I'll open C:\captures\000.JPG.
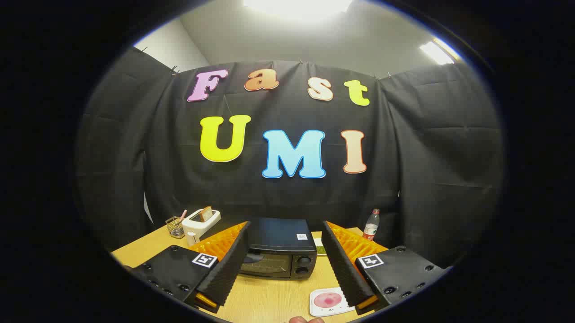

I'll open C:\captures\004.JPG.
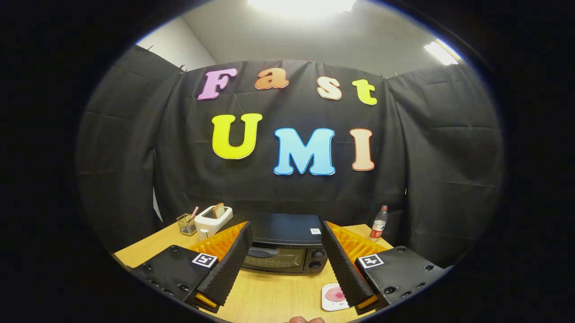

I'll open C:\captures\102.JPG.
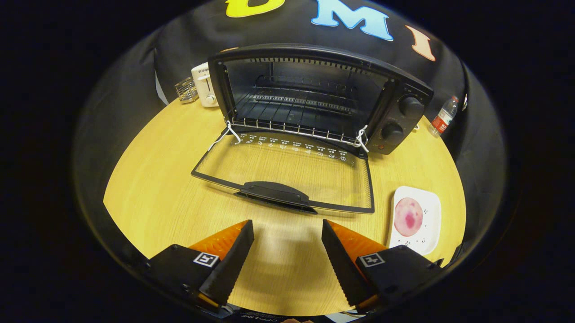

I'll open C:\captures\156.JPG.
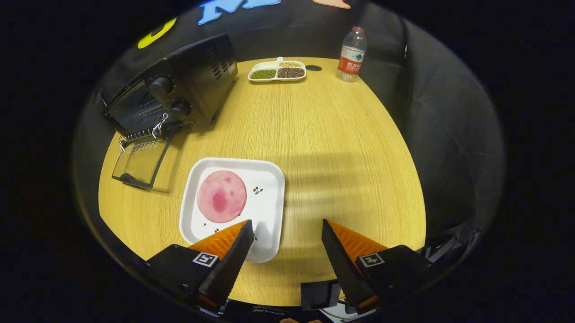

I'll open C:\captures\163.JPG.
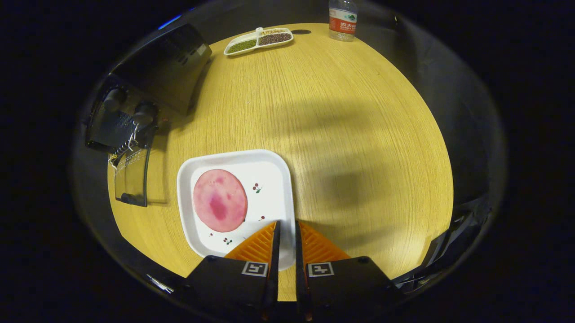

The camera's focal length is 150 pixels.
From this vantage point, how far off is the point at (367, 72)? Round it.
17 centimetres
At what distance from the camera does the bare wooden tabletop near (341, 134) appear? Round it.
15 centimetres
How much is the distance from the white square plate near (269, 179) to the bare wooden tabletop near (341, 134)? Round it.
10 centimetres
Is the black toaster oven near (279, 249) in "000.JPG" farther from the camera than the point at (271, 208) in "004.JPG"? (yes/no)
no
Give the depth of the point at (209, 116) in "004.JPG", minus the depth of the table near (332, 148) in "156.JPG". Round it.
55 centimetres
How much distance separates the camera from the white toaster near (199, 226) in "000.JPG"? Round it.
40 centimetres
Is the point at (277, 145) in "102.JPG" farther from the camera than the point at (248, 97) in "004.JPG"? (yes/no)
no
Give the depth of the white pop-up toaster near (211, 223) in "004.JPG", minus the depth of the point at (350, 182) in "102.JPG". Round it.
21 centimetres
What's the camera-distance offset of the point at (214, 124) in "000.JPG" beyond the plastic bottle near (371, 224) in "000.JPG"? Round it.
24 centimetres
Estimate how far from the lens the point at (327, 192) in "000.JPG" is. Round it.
80 centimetres
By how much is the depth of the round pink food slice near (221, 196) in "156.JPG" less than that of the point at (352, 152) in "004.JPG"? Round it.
64 centimetres
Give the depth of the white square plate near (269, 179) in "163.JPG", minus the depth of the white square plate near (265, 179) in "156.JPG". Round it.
-5 centimetres
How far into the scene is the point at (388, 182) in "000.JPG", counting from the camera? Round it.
78 centimetres
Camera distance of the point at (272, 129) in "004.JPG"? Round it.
80 centimetres
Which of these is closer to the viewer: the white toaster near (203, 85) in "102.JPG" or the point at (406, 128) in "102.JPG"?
the point at (406, 128) in "102.JPG"
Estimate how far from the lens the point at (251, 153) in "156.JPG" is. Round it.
22 centimetres
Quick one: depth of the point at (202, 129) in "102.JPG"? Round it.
31 centimetres
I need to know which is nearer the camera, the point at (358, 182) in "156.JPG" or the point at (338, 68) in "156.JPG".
the point at (358, 182) in "156.JPG"
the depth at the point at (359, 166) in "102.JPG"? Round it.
26 centimetres
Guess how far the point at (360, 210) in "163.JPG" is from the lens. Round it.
13 centimetres
